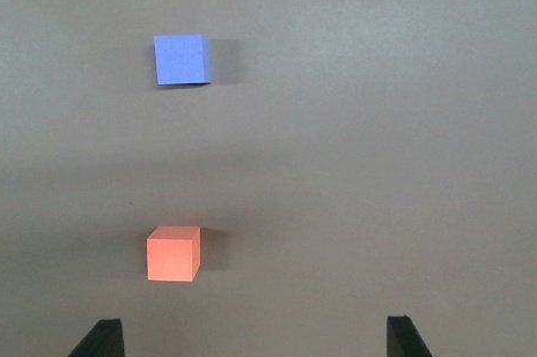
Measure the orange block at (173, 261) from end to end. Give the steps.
True size ≈ 7.7 cm
Edge pixels: (173, 227), (173, 281)
Apparent size = 281 - 227 = 54 px
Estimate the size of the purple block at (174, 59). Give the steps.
True size ≈ 6.7 cm
Edge pixels: (155, 61), (210, 58)
Apparent size = √((210 - 155)² + (61 - 58)²) = 55 px
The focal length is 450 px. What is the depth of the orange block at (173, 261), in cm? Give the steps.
Distance = focal length × true size / apparent size = 450 × 7.7 / 54 = 64.2 cm
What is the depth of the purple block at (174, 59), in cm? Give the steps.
Distance = focal length × true size / apparent size = 450 × 6.7 / 55 = 54.8 cm
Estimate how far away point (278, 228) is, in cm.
66.5
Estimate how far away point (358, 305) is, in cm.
68.9
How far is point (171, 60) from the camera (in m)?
0.558
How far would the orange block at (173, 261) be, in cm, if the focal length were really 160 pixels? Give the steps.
Distance = focal length × true size / apparent size = 160 × 7.7 / 54 = 22.8 cm
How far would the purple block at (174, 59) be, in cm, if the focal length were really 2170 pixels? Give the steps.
Distance = focal length × true size / apparent size = 2170 × 6.7 / 55 = 264.3 cm
